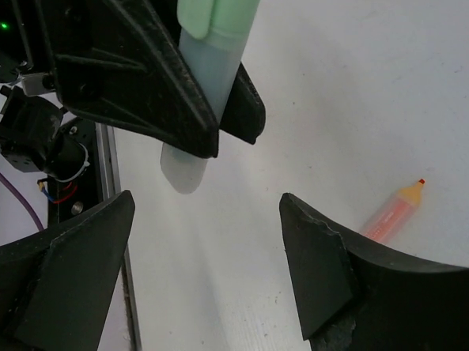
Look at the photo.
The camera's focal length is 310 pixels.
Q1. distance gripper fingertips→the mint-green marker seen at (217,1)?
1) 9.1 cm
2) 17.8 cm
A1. 1

